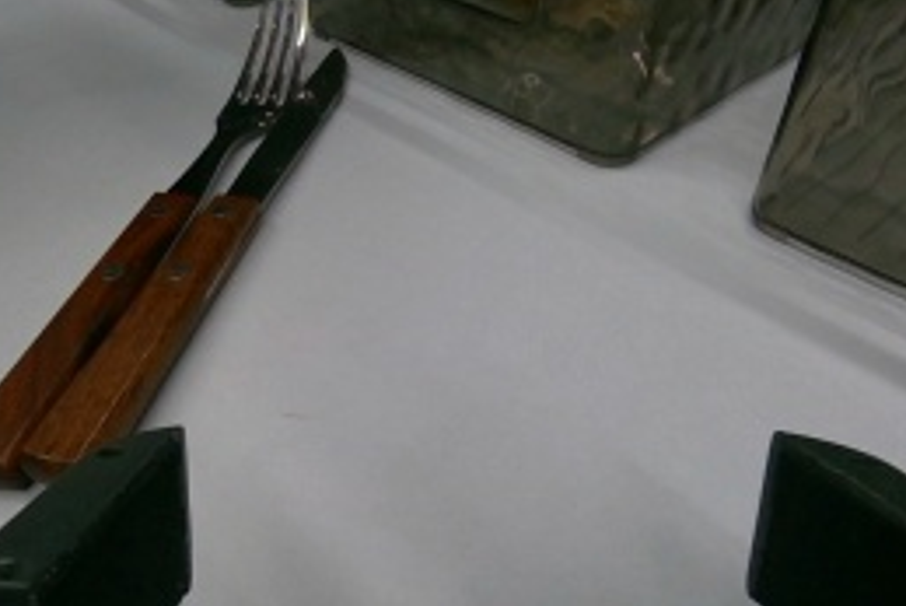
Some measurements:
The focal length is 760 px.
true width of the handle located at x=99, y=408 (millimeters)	16
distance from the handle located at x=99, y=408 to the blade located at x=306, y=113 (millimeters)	136
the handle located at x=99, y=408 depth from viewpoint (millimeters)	156
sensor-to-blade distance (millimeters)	246
